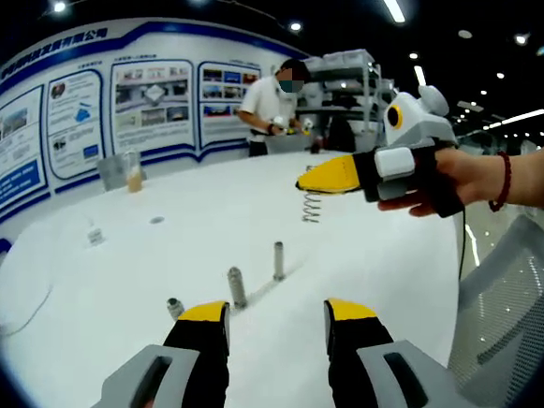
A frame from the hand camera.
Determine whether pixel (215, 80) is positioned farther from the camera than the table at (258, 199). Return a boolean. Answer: true
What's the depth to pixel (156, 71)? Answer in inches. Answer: 58.9 in
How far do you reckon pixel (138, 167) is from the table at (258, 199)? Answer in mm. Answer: 556 mm
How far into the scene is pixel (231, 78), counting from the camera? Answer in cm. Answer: 215.4 cm
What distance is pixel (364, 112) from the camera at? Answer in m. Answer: 1.813 m
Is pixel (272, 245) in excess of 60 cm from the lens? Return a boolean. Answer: false
